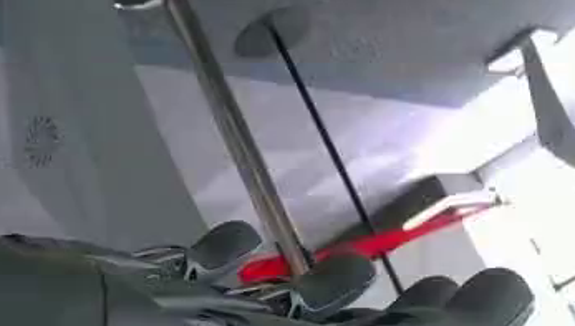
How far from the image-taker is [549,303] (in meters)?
5.64

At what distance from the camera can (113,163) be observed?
1.33m

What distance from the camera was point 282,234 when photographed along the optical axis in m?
1.61

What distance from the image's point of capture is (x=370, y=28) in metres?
2.88

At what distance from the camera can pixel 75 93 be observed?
52.90 inches

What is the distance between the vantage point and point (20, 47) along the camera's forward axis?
139.5 centimetres

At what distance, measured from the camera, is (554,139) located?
12.033 ft

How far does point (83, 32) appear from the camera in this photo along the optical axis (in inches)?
56.83
